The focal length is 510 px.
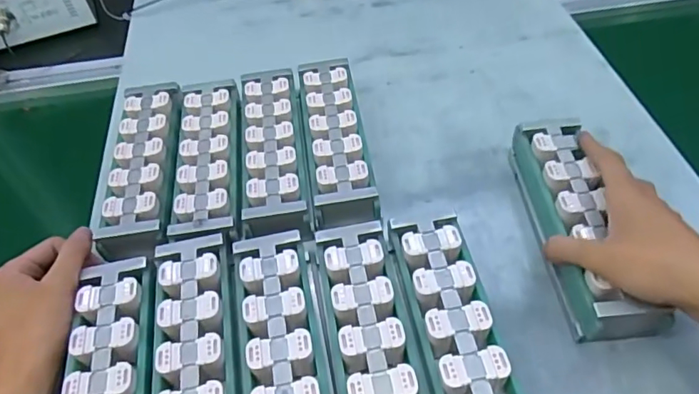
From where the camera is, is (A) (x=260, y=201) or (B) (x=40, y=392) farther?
(A) (x=260, y=201)

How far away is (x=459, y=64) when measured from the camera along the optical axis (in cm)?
59.6

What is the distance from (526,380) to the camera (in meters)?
0.360

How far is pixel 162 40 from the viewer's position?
2.145 ft

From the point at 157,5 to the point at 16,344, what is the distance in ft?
1.737

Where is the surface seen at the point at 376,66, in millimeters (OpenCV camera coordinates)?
(31, -152, 596)

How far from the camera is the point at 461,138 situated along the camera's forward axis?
0.517 meters

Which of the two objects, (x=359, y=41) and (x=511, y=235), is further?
(x=359, y=41)

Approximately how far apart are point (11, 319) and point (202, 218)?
0.494 ft

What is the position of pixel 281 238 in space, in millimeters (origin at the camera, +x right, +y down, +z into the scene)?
(-54, 32, 402)

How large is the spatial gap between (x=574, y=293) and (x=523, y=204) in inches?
4.18

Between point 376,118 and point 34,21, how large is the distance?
521 millimetres

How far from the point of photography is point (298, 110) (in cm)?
49.5

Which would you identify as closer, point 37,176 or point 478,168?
point 478,168

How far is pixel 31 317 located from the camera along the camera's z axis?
36.1 centimetres

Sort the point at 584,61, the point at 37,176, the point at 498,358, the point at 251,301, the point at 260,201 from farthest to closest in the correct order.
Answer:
the point at 37,176 > the point at 584,61 > the point at 260,201 > the point at 251,301 > the point at 498,358

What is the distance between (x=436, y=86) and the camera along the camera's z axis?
573 millimetres

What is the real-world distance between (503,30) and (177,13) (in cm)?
43.5

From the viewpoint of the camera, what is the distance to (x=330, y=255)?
1.264 feet

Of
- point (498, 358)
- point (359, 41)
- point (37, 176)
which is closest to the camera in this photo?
point (498, 358)

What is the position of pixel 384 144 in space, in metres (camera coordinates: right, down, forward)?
(0.036, -0.053, 0.513)

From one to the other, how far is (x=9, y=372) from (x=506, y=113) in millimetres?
485

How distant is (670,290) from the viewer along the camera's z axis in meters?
0.318
